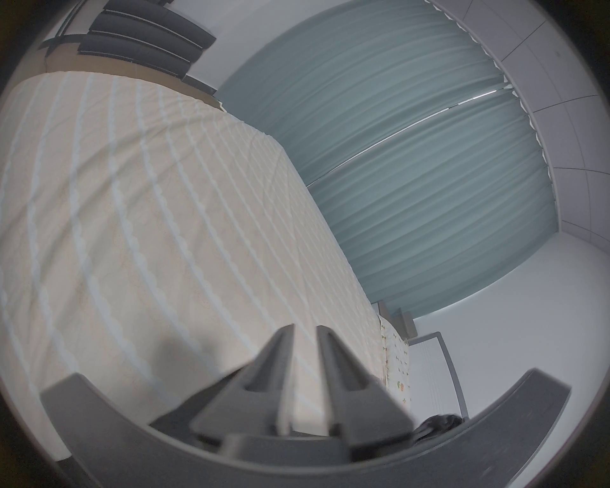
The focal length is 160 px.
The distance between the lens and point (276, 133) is 1355 mm.
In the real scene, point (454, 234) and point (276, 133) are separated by 1861 mm, point to point.
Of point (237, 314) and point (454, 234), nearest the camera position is point (237, 314).
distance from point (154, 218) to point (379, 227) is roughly 1443 mm
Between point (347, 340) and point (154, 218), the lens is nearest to point (154, 218).
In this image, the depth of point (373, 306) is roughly 1559 mm.
